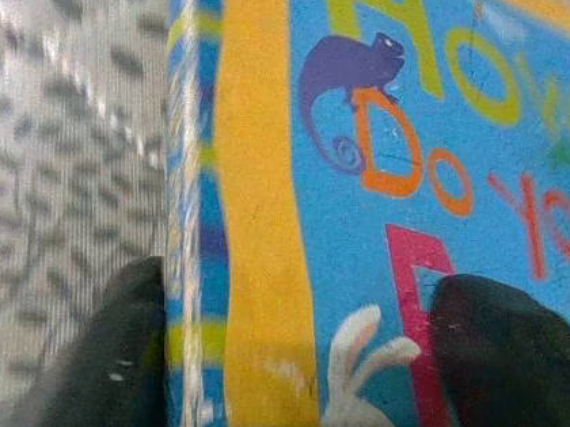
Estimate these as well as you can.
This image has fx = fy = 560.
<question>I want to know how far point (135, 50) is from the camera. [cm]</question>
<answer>Its depth is about 10.9 cm.</answer>
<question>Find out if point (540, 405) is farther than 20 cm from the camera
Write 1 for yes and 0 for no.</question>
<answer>0</answer>
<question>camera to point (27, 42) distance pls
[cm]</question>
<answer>Close to 10.6 cm.</answer>
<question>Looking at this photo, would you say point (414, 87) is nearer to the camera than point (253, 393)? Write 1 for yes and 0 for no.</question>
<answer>0</answer>
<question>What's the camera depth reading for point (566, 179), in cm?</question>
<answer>Its depth is about 16.0 cm.</answer>
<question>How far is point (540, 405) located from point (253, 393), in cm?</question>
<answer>roughly 3.8 cm</answer>
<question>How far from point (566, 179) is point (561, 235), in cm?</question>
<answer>Estimated: 2.2 cm.</answer>
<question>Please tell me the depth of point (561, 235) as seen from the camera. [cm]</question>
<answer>14.6 cm.</answer>
